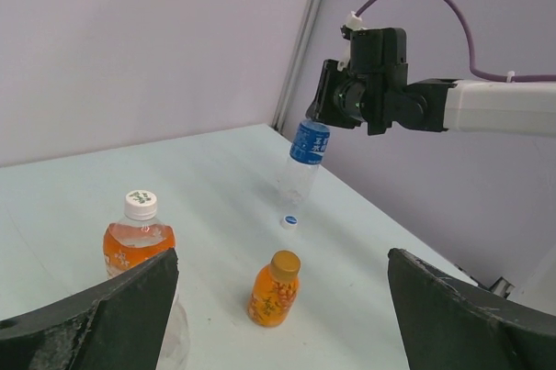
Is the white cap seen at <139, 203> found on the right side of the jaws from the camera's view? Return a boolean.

false

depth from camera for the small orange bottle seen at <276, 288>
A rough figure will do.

The camera's distance to the small orange bottle seen at <276, 288> comes out to 49 cm.

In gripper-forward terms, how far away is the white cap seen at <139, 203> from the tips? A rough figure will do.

The white cap seen at <139, 203> lies ahead of the gripper tips, along the gripper axis, by 15 cm.

